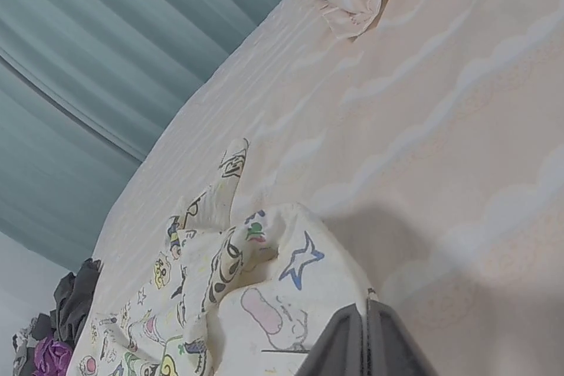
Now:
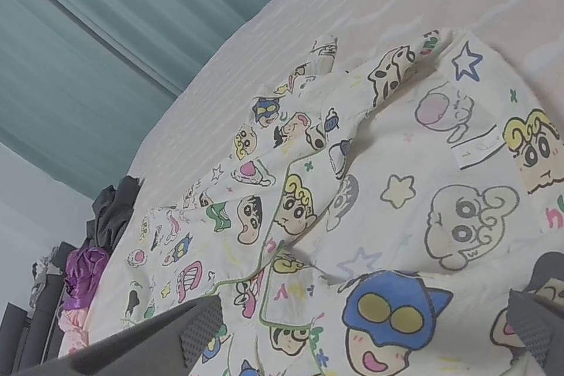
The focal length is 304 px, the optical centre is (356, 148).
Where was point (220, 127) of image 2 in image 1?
[159, 226]
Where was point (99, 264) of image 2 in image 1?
[63, 360]
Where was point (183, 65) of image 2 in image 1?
[144, 129]
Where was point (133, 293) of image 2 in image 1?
out of view
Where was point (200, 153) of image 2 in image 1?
[138, 259]
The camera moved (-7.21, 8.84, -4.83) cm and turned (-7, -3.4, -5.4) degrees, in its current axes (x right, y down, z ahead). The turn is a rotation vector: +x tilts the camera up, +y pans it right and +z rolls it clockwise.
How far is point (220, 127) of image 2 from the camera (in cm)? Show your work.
In image 1: (159, 226)
Lens distortion: too large to triangulate
Depth by eye ≈ 52.0 cm
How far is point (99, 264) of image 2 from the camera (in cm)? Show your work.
In image 1: (63, 360)
Lens distortion: too large to triangulate
Depth by eye ≈ 58.5 cm
